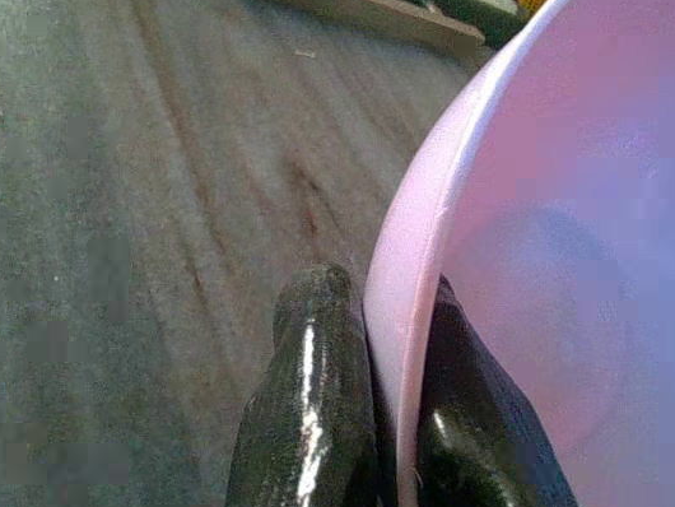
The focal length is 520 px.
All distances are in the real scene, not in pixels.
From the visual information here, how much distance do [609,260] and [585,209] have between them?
0.67 inches

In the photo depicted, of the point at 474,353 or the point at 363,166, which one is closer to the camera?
the point at 474,353

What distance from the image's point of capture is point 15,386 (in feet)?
0.314

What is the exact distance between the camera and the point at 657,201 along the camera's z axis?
0.459 ft

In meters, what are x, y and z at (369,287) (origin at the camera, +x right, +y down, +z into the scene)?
(0.005, 0.005, 0.083)

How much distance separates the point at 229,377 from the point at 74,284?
0.040m

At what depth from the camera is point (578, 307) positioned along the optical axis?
137 mm

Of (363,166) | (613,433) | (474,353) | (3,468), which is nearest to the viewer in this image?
(474,353)

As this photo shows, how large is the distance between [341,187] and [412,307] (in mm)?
114

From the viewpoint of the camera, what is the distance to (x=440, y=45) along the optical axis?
0.887ft

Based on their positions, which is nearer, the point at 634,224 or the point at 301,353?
the point at 301,353

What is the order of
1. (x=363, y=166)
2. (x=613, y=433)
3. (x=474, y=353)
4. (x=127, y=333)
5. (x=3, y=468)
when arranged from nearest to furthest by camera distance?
1. (x=474, y=353)
2. (x=3, y=468)
3. (x=127, y=333)
4. (x=613, y=433)
5. (x=363, y=166)

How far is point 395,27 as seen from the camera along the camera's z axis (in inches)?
9.92

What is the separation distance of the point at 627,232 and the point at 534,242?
0.032 m

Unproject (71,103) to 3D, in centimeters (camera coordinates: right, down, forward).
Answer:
(-7.2, -4.1, 13.8)

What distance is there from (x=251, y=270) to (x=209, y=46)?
0.305ft

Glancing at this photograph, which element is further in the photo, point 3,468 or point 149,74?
point 149,74

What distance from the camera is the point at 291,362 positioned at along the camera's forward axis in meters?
0.067

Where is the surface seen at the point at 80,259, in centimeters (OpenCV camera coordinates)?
(-5.8, 0.1, 11.6)

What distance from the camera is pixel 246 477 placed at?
57 mm

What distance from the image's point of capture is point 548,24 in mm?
65

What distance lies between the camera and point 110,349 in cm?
10.8

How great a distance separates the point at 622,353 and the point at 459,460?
10.9 cm
